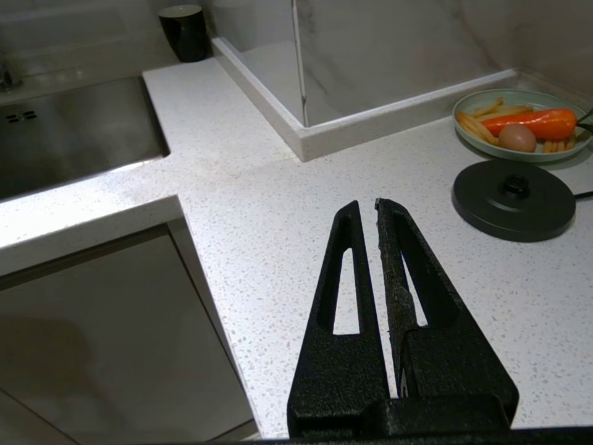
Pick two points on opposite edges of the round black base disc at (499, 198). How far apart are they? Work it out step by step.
Real size ~ 13.4 cm
Endpoints: (453, 192), (574, 210)
Apparent size = sqrt((574 - 453)**2 + (210 - 192)**2) = 122 px
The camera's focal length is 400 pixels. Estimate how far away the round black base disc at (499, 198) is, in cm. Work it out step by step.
Distance from the camera = focal length * real size / apparent size = 400 * 13.4 / 122 = 43.9 cm
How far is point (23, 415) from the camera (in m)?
0.637
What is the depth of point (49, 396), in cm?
63.9
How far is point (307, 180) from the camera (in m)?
0.529
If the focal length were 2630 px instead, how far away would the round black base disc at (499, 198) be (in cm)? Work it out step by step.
Distance from the camera = focal length * real size / apparent size = 2630 * 13.4 / 122 = 288.9 cm
